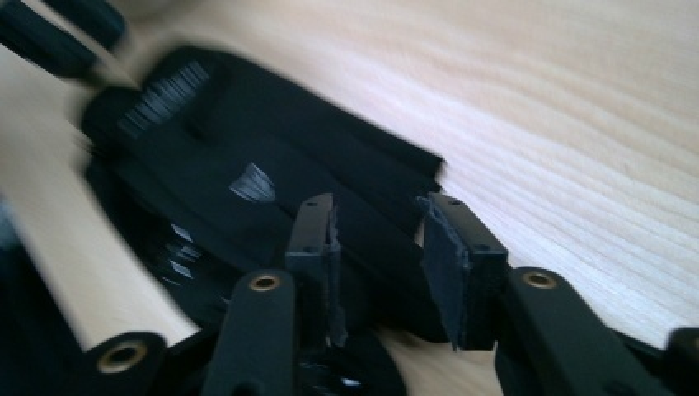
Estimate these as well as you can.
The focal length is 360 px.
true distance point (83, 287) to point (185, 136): 94 mm
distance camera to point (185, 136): 183 mm
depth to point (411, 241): 158 mm
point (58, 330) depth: 208 mm
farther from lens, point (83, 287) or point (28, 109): Point (28, 109)
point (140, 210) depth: 178 mm
